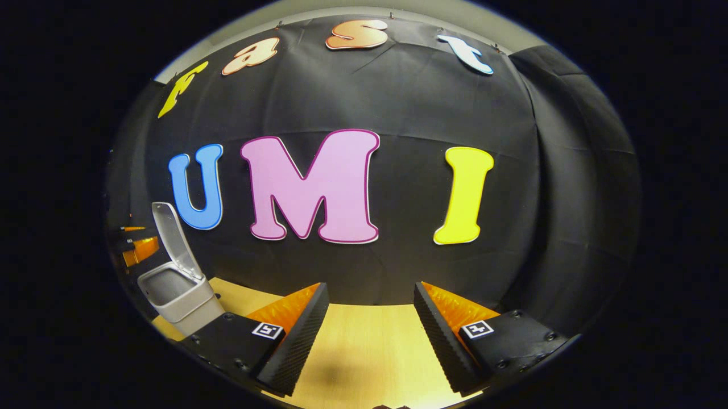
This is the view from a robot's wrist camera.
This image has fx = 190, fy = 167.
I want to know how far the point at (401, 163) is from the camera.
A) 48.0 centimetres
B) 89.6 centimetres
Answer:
A
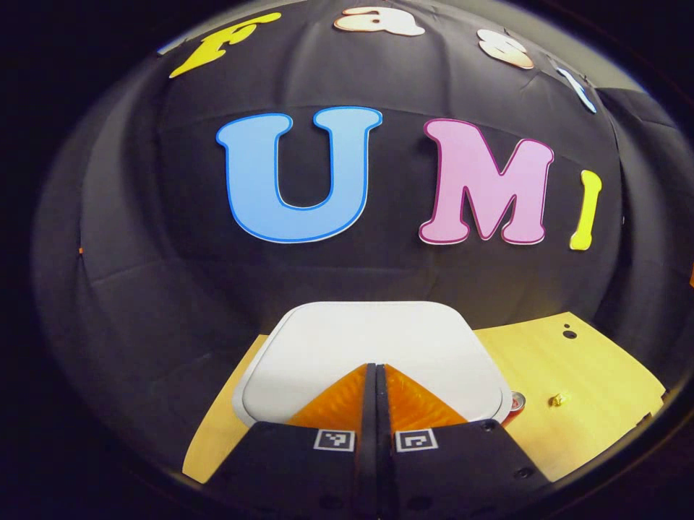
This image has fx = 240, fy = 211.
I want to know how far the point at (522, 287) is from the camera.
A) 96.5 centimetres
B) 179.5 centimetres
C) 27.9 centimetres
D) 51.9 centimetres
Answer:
D
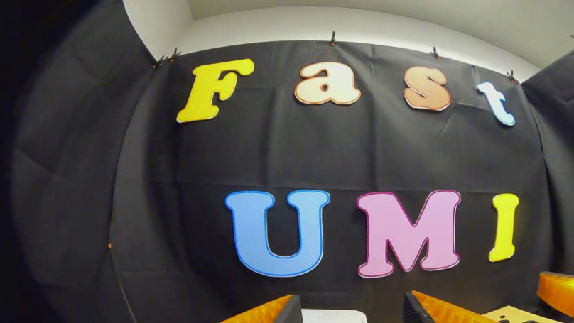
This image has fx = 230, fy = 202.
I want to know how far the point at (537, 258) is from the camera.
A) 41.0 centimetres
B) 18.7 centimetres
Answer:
A
